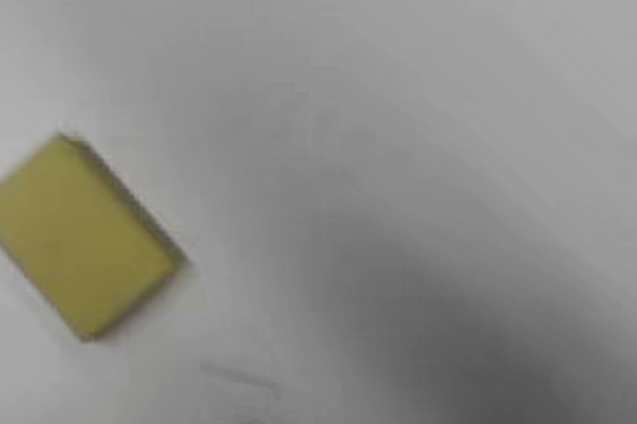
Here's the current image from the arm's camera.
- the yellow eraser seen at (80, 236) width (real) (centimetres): 3
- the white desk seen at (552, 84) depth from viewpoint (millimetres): 195
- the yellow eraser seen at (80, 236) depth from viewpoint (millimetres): 185
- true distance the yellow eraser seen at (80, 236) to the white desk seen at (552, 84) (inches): 4
